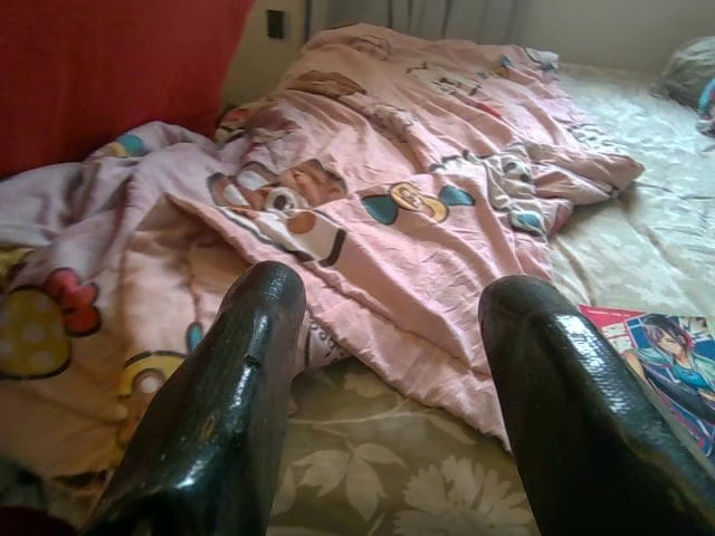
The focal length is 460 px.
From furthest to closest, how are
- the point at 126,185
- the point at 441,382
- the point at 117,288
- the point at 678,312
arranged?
the point at 678,312
the point at 126,185
the point at 441,382
the point at 117,288

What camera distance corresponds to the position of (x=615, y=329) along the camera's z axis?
48.4 cm

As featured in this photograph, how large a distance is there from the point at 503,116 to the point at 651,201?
1.105 ft

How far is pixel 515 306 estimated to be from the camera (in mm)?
86

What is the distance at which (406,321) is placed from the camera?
0.42m

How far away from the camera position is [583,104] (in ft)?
3.77

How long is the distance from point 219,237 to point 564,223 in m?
0.51

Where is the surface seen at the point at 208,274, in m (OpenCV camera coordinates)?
(-0.123, 0.004, 0.370)

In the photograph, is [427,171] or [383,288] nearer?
[383,288]

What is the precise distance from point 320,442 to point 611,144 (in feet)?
2.82

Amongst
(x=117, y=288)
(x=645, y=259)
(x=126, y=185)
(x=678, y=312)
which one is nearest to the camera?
(x=117, y=288)

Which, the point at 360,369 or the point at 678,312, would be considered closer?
the point at 360,369

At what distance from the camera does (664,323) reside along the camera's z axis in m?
0.50

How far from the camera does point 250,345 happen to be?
69 millimetres

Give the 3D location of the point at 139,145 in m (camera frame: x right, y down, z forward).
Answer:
(-0.268, -0.150, 0.548)

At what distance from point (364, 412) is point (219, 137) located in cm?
68.8

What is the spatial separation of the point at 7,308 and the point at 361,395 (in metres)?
0.28

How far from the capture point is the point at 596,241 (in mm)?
641

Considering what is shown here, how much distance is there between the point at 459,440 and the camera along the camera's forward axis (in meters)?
0.38

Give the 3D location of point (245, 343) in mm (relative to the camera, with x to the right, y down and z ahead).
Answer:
(-17, 11, 69)

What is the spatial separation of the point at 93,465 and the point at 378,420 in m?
0.21

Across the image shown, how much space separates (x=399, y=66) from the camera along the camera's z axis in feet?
3.69
